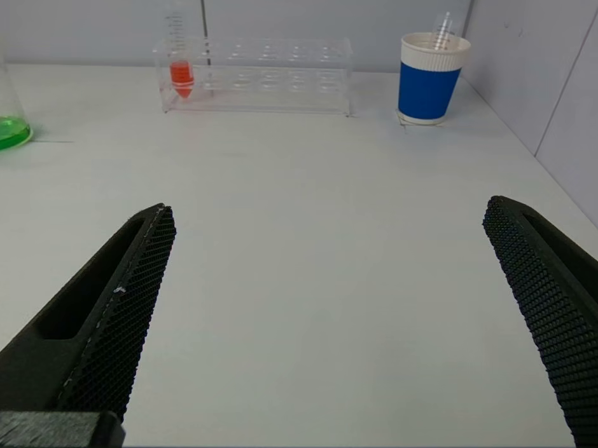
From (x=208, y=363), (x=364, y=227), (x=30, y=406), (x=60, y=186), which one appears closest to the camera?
(x=30, y=406)

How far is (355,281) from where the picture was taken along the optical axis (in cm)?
29.5

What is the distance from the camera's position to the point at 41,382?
6.7 cm

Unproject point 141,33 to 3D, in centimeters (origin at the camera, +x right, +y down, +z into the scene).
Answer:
(-24.5, -29.5, 64.4)

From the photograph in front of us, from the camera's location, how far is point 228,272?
29.9 cm

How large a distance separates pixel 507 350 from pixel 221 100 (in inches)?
17.08

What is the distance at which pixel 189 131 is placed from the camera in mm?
480

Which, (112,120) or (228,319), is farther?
(112,120)

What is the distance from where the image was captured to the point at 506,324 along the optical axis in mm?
267

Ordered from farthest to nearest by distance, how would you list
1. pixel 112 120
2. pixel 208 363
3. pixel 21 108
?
pixel 112 120, pixel 21 108, pixel 208 363

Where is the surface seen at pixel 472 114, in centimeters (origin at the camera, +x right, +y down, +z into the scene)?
(22.5, -14.3, 53.9)

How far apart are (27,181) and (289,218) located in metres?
0.255

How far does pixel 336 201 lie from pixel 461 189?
124mm

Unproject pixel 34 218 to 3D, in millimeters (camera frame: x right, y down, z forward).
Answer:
(-222, -5, 345)

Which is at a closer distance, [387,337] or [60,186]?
[387,337]

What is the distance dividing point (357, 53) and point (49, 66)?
1.612 ft

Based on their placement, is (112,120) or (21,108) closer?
(21,108)

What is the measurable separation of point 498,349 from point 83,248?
30.0cm

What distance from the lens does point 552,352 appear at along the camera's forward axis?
0.298 feet

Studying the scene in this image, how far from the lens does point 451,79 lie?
46.8 cm

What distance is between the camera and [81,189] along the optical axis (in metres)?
0.379

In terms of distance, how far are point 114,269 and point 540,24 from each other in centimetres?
50.9

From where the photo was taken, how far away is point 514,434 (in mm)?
210
